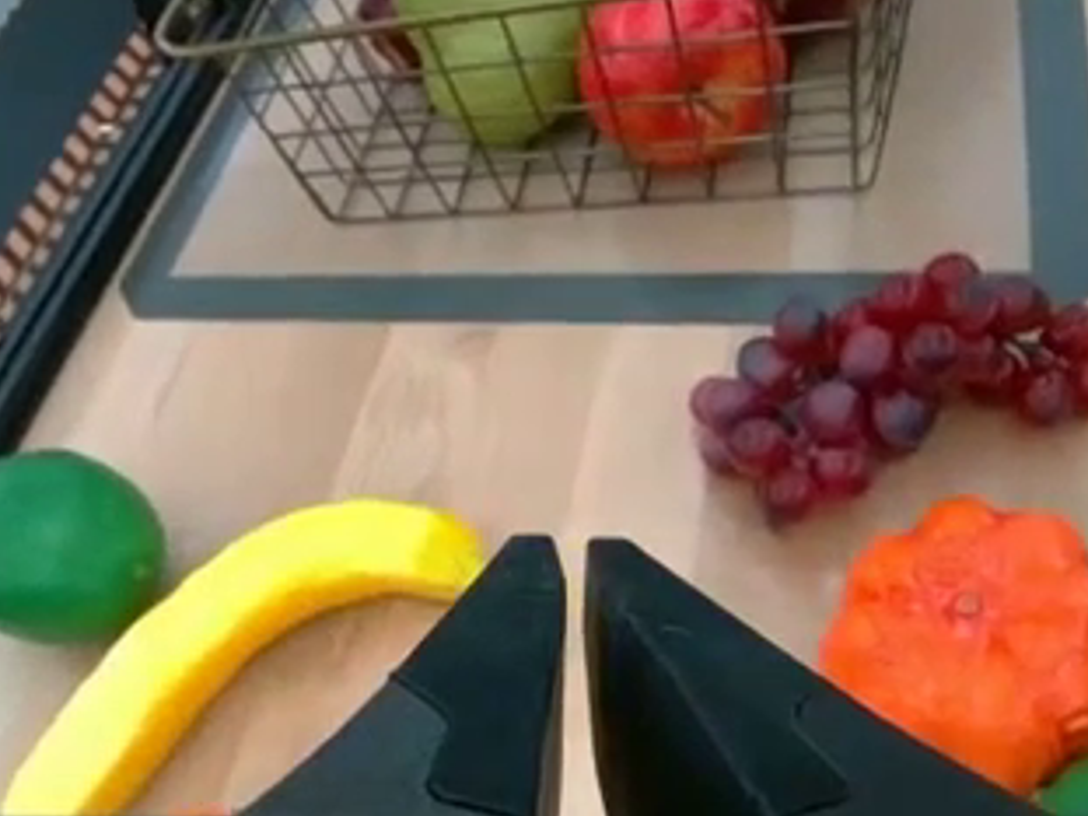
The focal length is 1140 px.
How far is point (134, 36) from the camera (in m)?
2.403
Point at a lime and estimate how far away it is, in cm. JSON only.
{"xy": [54, 544], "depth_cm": 37.8}
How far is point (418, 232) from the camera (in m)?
0.506
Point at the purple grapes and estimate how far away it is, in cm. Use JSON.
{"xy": [893, 379], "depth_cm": 34.8}
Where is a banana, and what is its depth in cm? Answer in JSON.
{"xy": [239, 649], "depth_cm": 37.2}
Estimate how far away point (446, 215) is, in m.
0.507
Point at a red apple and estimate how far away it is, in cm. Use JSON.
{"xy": [680, 61], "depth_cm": 39.1}
